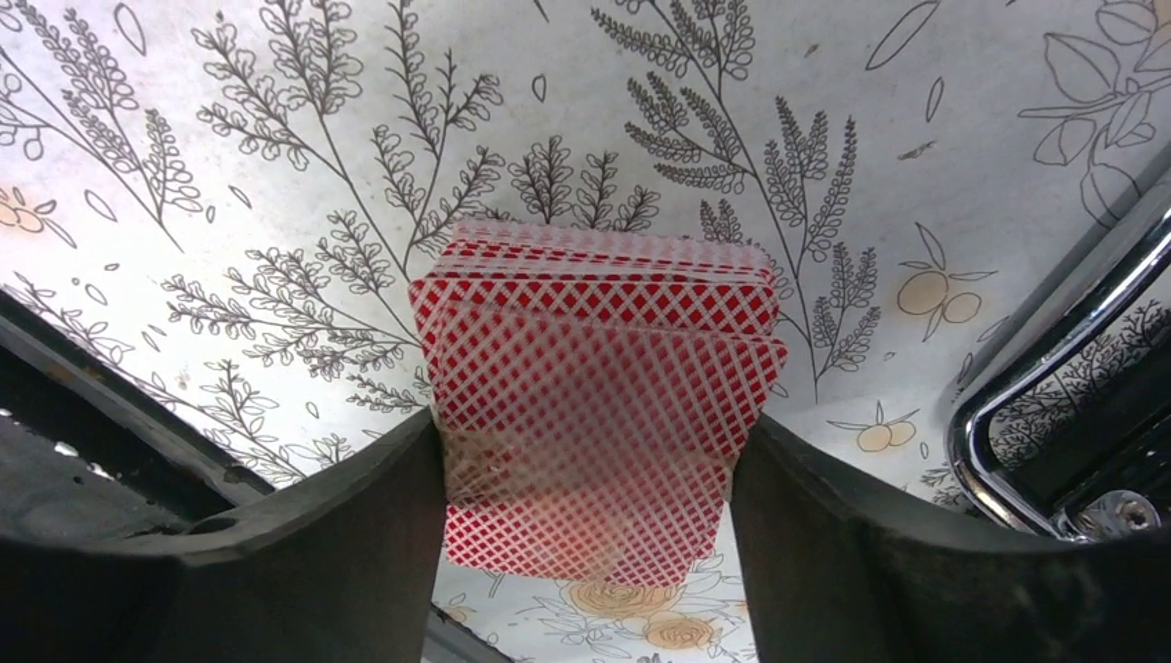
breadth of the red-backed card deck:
6.4 centimetres
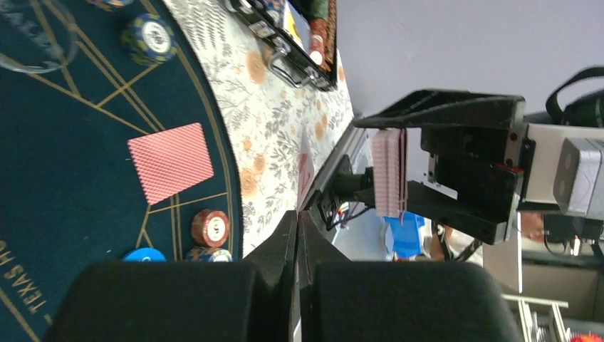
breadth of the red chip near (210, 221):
4.0 centimetres
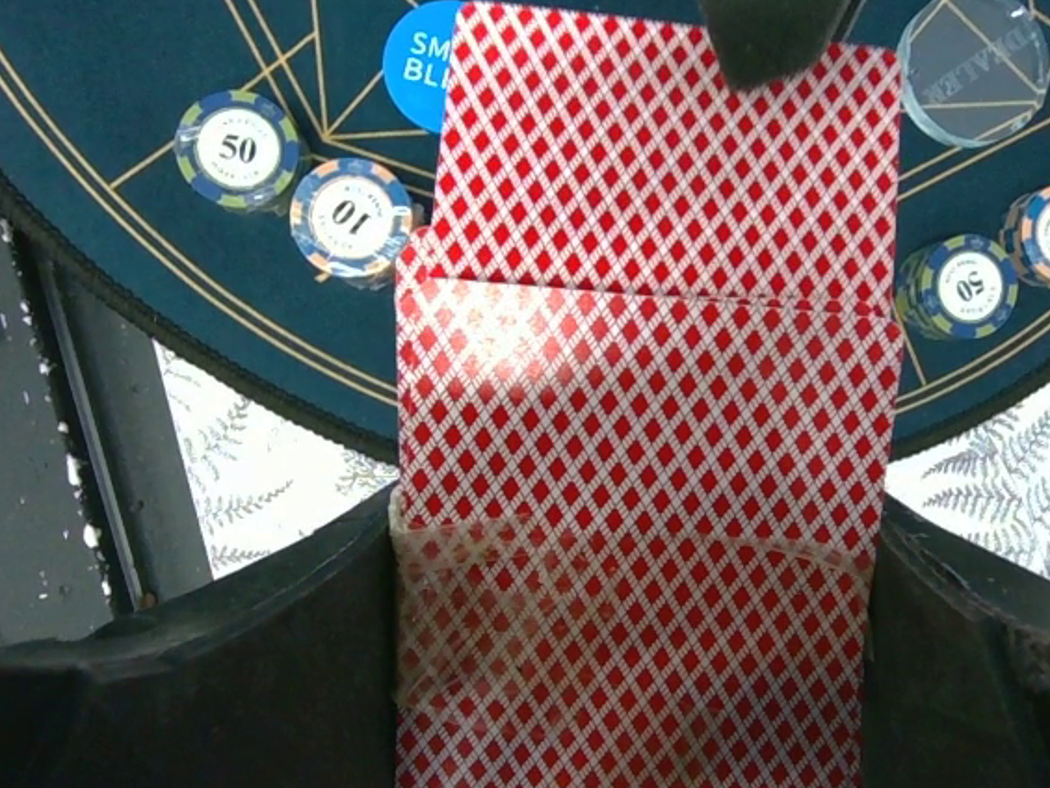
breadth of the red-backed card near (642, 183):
3.6 centimetres
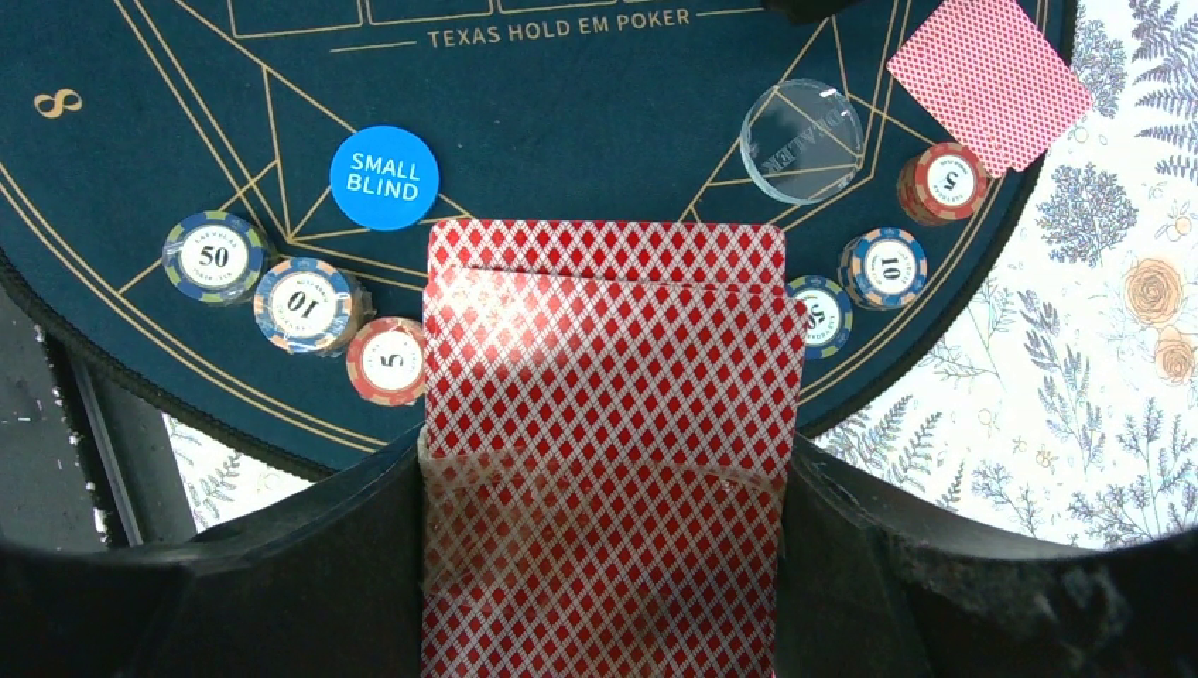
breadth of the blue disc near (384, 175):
5.0 centimetres
